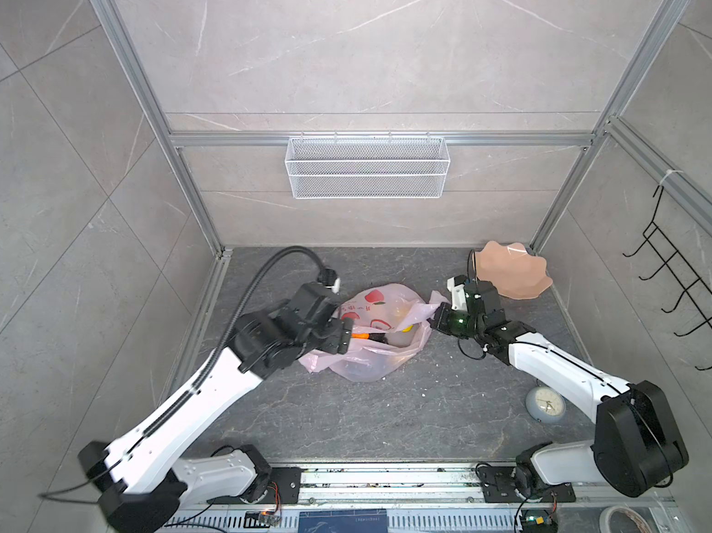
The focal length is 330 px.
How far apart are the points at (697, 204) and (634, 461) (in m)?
0.54
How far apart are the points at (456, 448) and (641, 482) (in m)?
0.44
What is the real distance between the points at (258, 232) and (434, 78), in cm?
75.3
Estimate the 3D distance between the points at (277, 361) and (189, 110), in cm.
78.7
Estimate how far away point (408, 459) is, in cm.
79.8
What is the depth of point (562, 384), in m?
0.52
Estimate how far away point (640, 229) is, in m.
0.82
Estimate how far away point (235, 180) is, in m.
1.05
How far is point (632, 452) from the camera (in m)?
0.42
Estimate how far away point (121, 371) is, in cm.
75.4
